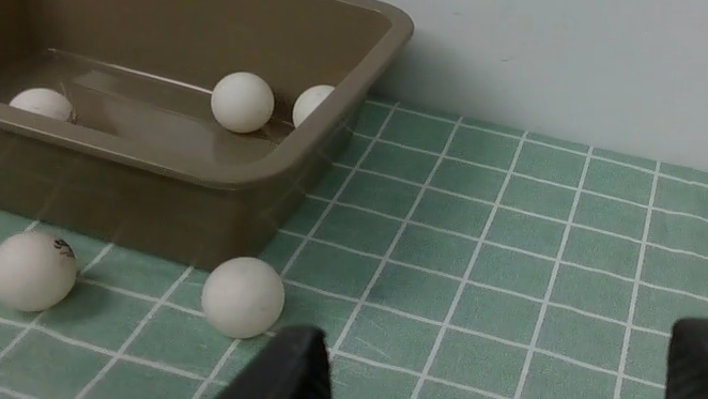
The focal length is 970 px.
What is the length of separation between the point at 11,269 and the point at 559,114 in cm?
36.9

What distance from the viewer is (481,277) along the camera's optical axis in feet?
1.83

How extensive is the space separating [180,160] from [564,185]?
270mm

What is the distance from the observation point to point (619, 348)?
515mm

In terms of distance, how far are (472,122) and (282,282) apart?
21.8cm

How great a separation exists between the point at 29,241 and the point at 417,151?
25.8 cm

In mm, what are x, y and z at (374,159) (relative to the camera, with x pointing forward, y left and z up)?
(649, -14, 26)

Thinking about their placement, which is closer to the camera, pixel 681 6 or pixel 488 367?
pixel 488 367

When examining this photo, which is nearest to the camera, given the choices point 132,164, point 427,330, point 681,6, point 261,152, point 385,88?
point 132,164

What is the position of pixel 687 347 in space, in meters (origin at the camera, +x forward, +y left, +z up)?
(0.106, -0.037, -0.017)

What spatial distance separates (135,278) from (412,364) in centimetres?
15.8

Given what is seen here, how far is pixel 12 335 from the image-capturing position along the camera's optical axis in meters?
0.51

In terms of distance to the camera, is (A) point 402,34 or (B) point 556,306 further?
(A) point 402,34

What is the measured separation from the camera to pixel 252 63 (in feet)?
2.25

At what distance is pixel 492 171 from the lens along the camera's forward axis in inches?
25.46

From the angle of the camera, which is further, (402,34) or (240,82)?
(240,82)

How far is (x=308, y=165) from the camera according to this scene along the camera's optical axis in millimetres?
577

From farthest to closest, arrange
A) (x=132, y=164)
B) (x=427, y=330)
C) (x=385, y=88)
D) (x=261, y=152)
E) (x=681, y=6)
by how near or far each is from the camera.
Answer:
(x=385, y=88)
(x=261, y=152)
(x=681, y=6)
(x=427, y=330)
(x=132, y=164)

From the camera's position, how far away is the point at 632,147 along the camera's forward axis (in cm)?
67.0

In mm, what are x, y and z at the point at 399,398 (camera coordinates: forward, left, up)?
(482, -23, -97)

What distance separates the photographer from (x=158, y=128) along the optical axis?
0.67 meters

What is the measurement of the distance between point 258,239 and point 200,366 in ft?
0.27

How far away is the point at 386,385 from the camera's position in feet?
1.61
